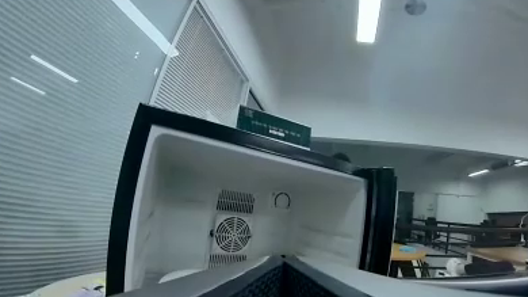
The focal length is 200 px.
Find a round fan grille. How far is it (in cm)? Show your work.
Pixel: (233, 231)
Edge pixels: (215, 235), (251, 235)
Span in the image = 251 - 215 = 36 px
Actual span ~ 8.0 cm
Depth = focal length * actual span / span in the image = 200 * 8.0 / 36 = 44.4 cm
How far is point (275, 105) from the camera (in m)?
3.067
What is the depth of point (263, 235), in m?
0.486
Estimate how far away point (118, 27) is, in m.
0.743
